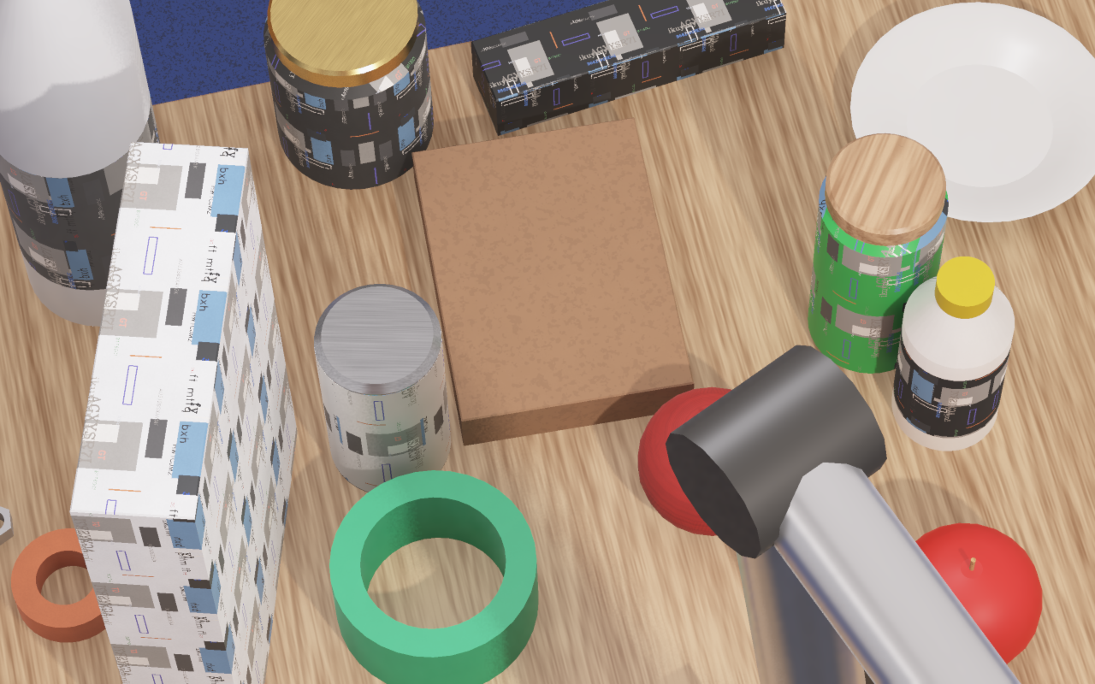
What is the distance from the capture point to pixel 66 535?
6.034 feet

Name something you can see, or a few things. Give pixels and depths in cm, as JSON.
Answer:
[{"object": "box", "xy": [550, 280], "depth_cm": 189.9}]

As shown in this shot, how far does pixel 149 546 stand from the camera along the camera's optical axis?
157.0 centimetres

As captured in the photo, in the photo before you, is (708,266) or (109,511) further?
(708,266)

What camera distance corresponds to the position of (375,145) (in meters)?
1.924

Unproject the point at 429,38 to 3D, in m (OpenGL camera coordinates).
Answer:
(-0.104, 0.268, -3.039)

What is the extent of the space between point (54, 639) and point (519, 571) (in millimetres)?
253

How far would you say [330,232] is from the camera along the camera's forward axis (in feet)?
6.404

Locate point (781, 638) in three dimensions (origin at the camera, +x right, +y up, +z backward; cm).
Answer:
(9.1, -11.6, -134.8)

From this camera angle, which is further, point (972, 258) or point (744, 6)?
point (744, 6)

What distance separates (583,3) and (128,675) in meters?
1.450

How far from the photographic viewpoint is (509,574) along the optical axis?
1.791m

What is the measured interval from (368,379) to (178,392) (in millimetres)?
207

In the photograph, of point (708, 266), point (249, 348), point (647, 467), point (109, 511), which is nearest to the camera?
point (109, 511)

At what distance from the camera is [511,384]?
6.126 feet

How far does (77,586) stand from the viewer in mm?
1845

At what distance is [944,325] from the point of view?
1.786m

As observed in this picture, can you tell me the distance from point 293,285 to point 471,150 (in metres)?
0.125
